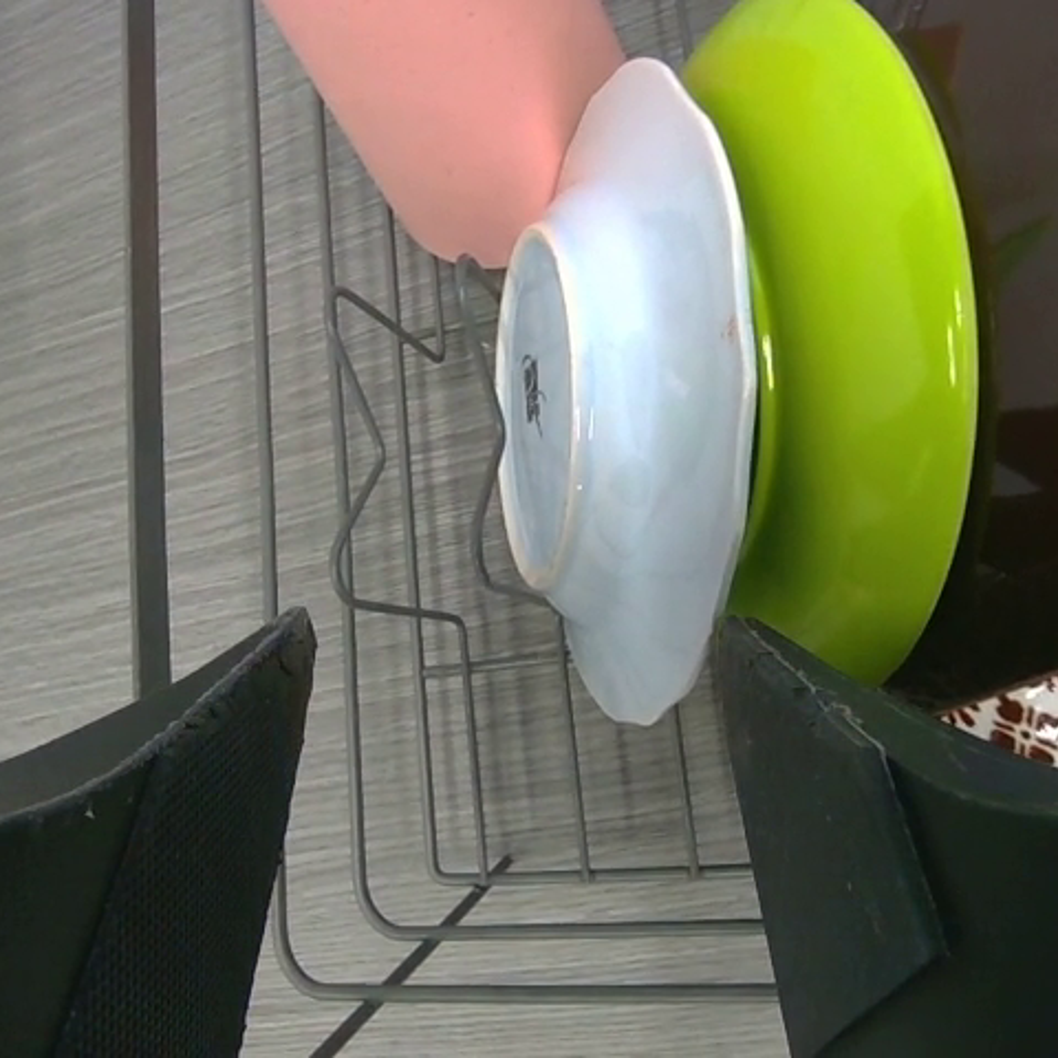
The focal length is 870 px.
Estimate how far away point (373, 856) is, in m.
0.279
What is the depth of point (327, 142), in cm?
32.9
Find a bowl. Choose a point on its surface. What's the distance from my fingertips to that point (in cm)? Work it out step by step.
Where the fingertips would meet: at (525, 640), depth: about 14.9 cm
Bowl: at (627, 362), depth: about 15.4 cm
Forward = object depth - fingertip depth = 15.4 - 14.9 = 0.5 cm
Right of the fingertips: about 1.8 cm
Down from the fingertips: about -4.9 cm
Total distance = sqrt(forward^2 + right^2 + down^2) = sqrt(0.5^2 + 1.8^2 + (-4.9)^2) = 5.2 cm
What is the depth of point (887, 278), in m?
0.127
